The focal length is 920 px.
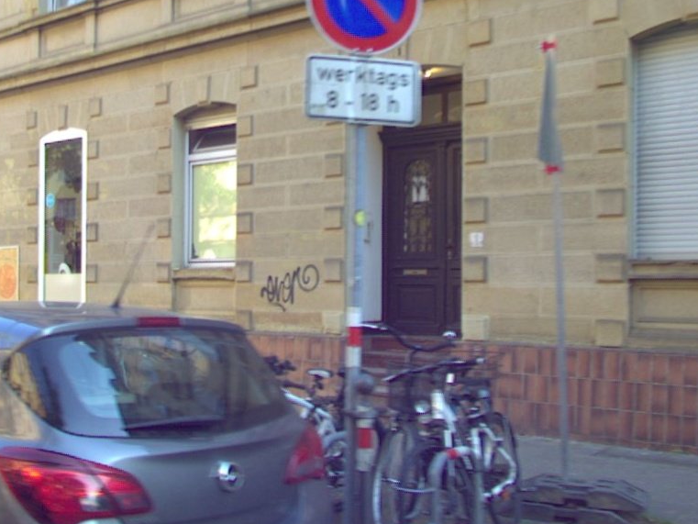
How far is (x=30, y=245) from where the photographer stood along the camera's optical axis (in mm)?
13520

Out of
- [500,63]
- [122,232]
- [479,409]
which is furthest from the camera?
[122,232]

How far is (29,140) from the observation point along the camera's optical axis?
13.6 metres

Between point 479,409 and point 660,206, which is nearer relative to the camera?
point 479,409

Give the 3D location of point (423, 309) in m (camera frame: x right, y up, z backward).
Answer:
(0.82, -0.55, -11.11)

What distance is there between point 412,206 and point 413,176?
341 mm

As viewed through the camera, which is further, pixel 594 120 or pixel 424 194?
pixel 424 194

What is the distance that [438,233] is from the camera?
12.4 meters

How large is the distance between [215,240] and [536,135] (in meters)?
4.44

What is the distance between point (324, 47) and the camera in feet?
15.3

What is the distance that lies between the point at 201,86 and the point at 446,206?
3.43 metres

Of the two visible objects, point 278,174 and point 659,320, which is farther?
point 278,174

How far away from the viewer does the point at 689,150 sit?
8.91 meters

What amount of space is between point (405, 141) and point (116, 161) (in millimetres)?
4119

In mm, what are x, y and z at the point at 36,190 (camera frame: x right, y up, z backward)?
(-4808, 1084, -13513)

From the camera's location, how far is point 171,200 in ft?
39.4

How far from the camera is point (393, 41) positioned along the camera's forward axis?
477cm

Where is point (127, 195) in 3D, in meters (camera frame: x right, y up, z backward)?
(-3.09, 0.90, -12.43)

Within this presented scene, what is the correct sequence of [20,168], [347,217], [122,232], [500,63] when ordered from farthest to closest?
[20,168] → [122,232] → [347,217] → [500,63]

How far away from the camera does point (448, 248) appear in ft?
36.2

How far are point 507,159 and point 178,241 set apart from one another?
4.61m

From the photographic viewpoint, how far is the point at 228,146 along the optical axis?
11799 mm

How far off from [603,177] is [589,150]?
0.95ft
